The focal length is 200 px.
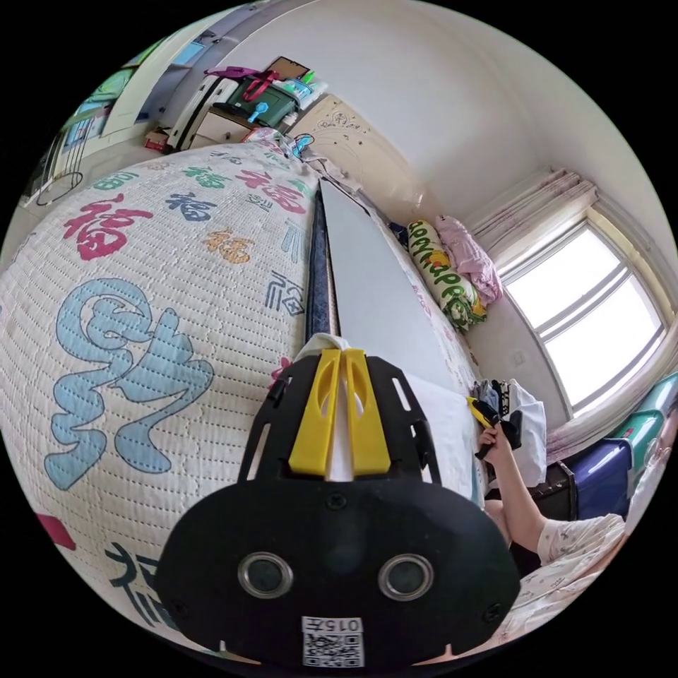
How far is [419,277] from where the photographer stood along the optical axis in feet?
6.031

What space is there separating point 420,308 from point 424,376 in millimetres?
509

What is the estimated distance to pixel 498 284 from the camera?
1735mm

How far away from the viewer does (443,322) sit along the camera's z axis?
1.576 meters

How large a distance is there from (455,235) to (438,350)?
185.6 centimetres

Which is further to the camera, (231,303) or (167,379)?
(231,303)

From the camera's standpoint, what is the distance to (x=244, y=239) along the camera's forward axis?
0.351m

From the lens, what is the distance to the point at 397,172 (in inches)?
79.95

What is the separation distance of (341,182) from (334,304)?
6.841 ft

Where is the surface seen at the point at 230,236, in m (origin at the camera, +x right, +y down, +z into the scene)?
(-0.221, -0.218, 0.326)

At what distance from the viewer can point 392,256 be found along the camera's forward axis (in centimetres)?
117.8

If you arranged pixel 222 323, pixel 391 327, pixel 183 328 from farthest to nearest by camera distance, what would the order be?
pixel 391 327 → pixel 222 323 → pixel 183 328

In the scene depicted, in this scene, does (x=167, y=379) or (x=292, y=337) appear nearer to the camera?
(x=167, y=379)

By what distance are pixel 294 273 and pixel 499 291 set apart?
7.906ft

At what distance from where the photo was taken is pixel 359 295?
53.6 centimetres

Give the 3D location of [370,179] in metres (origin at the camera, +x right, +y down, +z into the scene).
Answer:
(0.394, -2.225, 2.077)

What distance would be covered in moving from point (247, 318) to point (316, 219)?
1.862 feet

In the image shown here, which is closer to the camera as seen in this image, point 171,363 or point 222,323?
point 171,363

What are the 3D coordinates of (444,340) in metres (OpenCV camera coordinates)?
(0.670, -0.035, 1.183)

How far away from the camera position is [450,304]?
1821 mm

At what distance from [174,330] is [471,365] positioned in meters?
2.175

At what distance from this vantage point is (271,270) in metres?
0.363

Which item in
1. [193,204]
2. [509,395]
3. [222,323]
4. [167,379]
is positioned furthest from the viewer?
[509,395]
